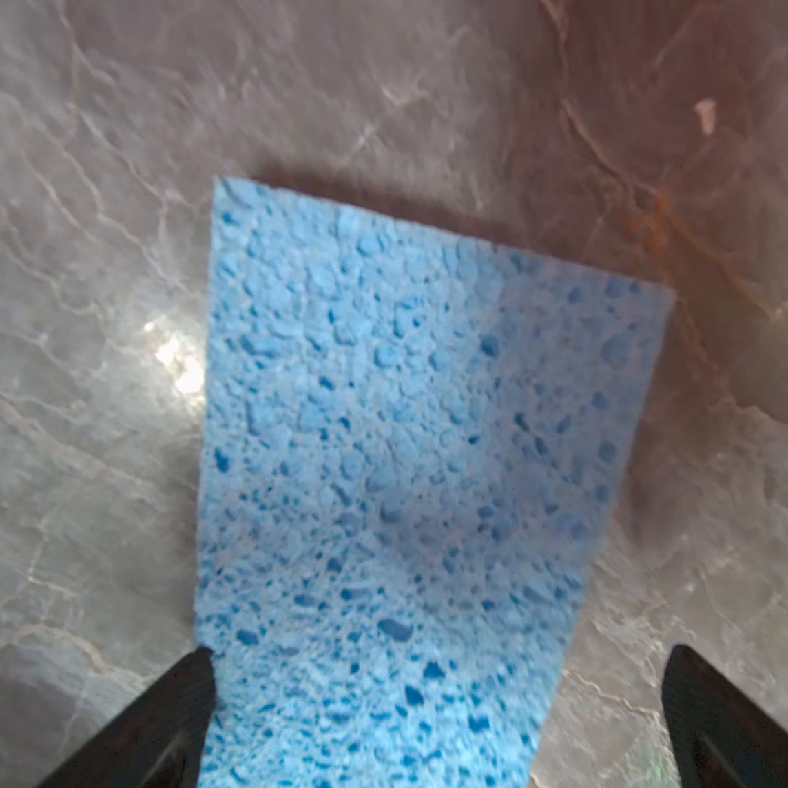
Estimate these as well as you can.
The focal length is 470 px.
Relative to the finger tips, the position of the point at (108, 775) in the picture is lower.
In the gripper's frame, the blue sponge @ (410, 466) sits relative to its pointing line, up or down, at 4.1 cm up.
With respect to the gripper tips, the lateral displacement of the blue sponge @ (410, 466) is 0.4 cm to the left.
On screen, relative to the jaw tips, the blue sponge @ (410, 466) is higher.
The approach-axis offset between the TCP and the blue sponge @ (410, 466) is 1.1 cm.
